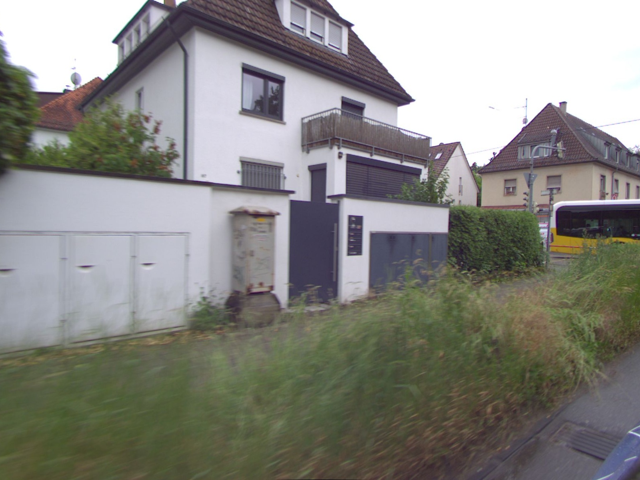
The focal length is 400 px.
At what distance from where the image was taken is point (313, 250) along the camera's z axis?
6.85 m

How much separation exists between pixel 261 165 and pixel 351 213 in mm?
6724

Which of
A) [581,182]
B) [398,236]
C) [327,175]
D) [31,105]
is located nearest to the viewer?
[31,105]

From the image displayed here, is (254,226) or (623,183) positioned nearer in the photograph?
(254,226)

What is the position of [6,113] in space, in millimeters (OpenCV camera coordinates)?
(-2886, -1121, 3662)

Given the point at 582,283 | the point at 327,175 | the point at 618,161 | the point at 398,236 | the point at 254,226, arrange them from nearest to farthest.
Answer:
the point at 254,226, the point at 582,283, the point at 398,236, the point at 327,175, the point at 618,161

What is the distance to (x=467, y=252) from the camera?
33.9 ft

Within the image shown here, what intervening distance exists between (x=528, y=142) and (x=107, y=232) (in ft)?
135

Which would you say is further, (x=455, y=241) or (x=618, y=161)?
(x=618, y=161)

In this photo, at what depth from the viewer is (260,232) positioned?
18.1 ft

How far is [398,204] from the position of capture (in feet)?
26.9

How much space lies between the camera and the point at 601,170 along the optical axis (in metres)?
34.1

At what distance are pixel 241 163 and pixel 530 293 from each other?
9.16 meters

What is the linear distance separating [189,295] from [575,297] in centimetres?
557

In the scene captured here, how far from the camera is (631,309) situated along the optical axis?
539 cm

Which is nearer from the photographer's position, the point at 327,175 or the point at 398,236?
the point at 398,236

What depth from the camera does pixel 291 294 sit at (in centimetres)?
655

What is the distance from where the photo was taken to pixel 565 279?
6426 mm

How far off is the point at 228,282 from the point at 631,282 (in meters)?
6.29

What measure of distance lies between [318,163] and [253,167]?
2.25 metres

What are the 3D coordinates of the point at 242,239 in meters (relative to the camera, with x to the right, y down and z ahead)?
(-1.08, -0.01, 5.55)

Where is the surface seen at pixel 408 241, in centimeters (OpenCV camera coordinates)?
(189, 2, 846)

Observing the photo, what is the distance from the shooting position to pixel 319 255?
693 cm
